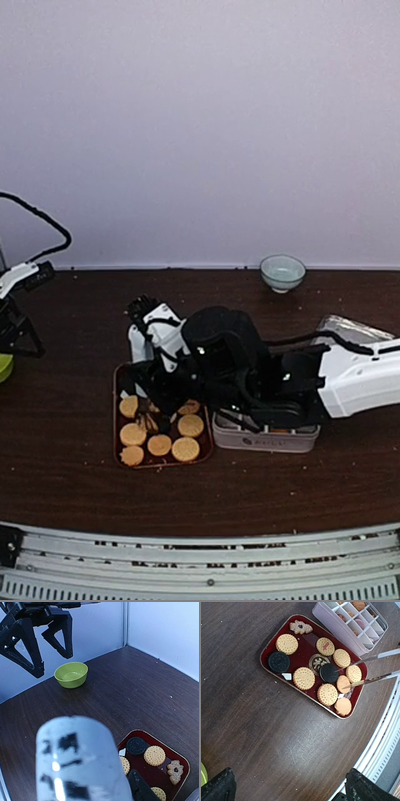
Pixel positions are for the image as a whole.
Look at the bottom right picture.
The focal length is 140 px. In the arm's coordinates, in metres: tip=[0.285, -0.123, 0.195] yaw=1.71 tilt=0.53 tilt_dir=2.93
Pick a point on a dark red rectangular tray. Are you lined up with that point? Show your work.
Dark red rectangular tray: at (306, 640)
Where the gripper would land: (272, 738)
Offset right in the image ≈ 0.076 m
Offset up in the image ≈ 0.220 m
Image right, in the arm's axes = (cos(yaw), sin(yaw)) = (cos(1.71), sin(1.71)) = (-0.139, 0.990)
Image up, in the arm's axes = (-sin(yaw), cos(yaw)) = (-0.990, -0.139)
Move = offset right × image right + offset up × image up = 0.076 × (-0.139, 0.990) + 0.220 × (-0.990, -0.139) = (-0.228, 0.045) m
Goal = tip + move = (0.285, -0.123) + (-0.228, 0.045) = (0.057, -0.078) m
Length of the move = √((-0.228)² + 0.045²) = 0.232 m
Lined up (within 0.02 m)? 0.232 ≥ 0.02, so no
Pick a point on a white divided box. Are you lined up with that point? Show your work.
White divided box: at (335, 629)
Where the gripper would land: (272, 738)
Offset right in the image ≈ 0.147 m
Offset up in the image ≈ 0.259 m
Image right, in the arm's axes = (cos(yaw), sin(yaw)) = (cos(1.71), sin(1.71)) = (-0.139, 0.990)
Image up, in the arm's axes = (-sin(yaw), cos(yaw)) = (-0.990, -0.139)
Move = offset right × image right + offset up × image up = 0.147 × (-0.139, 0.990) + 0.259 × (-0.990, -0.139) = (-0.277, 0.110) m
Goal = tip + move = (0.285, -0.123) + (-0.277, 0.110) = (0.008, -0.013) m
Length of the move = √((-0.277)² + 0.110²) = 0.298 m
Lined up (within 0.02 m)? 0.298 ≥ 0.02, so no
